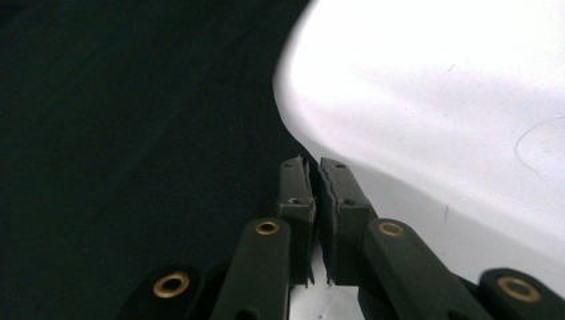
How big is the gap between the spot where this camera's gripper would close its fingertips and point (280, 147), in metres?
0.025

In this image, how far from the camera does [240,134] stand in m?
0.140

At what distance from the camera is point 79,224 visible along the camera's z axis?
14.5 cm

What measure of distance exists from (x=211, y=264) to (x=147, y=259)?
4.3 cm

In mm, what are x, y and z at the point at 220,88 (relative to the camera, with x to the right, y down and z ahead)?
(-33, -38, 153)

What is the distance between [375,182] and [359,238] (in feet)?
0.161

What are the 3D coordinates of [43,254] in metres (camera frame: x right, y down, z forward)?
(-0.119, 0.047, 0.144)

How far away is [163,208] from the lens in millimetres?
136

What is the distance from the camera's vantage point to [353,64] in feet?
0.467

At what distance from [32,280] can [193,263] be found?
8.9 cm

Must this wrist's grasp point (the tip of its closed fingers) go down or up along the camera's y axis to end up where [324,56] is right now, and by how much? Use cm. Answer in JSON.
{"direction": "up", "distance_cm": 6.0}

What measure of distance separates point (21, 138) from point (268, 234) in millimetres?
201

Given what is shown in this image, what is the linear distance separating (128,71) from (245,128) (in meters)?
0.096

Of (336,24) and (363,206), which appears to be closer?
(363,206)

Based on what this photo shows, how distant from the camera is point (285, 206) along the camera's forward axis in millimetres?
77

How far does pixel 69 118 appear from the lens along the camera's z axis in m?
0.178

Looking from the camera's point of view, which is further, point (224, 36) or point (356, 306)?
point (224, 36)

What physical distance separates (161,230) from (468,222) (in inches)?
4.95

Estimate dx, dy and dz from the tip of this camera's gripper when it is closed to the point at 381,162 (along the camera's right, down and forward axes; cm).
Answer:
(3.3, -0.6, 0.8)

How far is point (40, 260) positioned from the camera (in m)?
0.142

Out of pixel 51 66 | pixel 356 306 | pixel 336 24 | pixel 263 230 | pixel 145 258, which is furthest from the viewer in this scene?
pixel 51 66

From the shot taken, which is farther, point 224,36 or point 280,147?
point 224,36

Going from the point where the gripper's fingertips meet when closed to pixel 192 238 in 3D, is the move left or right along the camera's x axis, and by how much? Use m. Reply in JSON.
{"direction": "left", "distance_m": 0.048}

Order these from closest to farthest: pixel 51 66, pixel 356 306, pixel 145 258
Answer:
1. pixel 356 306
2. pixel 145 258
3. pixel 51 66

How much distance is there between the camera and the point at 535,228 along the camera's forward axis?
98 millimetres

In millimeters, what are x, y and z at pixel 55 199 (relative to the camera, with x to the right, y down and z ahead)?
(-123, 21, 155)

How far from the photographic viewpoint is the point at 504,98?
0.385ft
